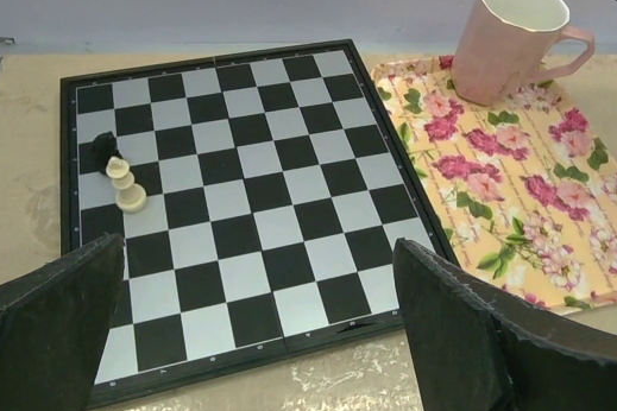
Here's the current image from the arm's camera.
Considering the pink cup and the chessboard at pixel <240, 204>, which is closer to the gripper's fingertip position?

the chessboard

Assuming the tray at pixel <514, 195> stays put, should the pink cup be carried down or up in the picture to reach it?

down

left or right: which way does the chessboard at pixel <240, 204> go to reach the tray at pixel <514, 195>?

right

